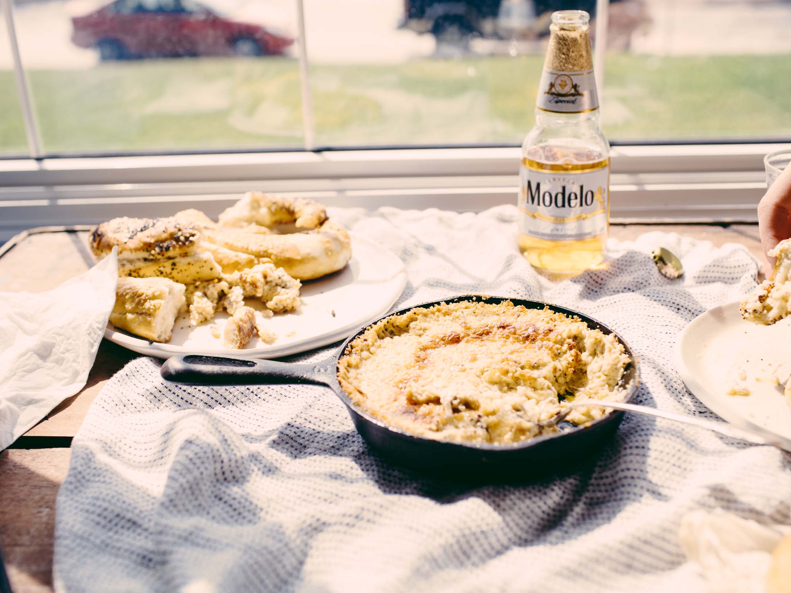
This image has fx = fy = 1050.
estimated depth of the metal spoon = 62.4 cm
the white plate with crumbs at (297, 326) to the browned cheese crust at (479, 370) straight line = 19.7 cm
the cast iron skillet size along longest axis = 26.9 cm
